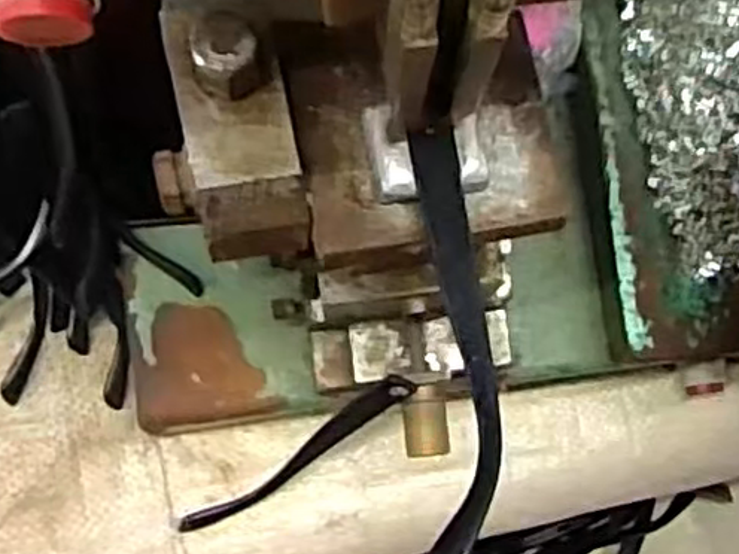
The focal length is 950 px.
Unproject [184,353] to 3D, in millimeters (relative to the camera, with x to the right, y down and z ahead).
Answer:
(-84, 36, 444)

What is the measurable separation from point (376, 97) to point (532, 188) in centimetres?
5.6

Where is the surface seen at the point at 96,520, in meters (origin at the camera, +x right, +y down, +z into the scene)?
(-0.129, 0.116, 0.457)

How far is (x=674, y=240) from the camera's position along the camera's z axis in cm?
44.2

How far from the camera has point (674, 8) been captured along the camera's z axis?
461 mm

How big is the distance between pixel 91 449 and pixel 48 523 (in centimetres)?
3.9

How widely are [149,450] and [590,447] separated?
22.2 cm

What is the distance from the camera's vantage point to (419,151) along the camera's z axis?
11.31 inches

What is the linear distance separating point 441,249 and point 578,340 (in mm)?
192

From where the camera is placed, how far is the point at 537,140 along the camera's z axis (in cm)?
30.3

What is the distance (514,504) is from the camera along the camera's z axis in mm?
479

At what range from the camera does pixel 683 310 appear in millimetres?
426

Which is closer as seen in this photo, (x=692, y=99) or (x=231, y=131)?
(x=231, y=131)

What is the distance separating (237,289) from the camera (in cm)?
44.9

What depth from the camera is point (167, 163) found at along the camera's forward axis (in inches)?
11.88

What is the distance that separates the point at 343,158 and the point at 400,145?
0.02m

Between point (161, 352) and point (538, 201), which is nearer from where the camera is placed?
point (538, 201)

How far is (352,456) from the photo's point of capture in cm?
47.1

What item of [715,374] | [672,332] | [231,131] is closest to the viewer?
[231,131]

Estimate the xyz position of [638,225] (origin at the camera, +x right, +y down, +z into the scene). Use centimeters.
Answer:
(12.4, -2.4, 43.3)

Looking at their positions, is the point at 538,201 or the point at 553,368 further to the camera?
the point at 553,368

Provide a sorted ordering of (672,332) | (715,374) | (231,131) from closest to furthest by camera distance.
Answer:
(231,131)
(672,332)
(715,374)

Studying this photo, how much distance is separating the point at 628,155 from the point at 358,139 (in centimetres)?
18.5
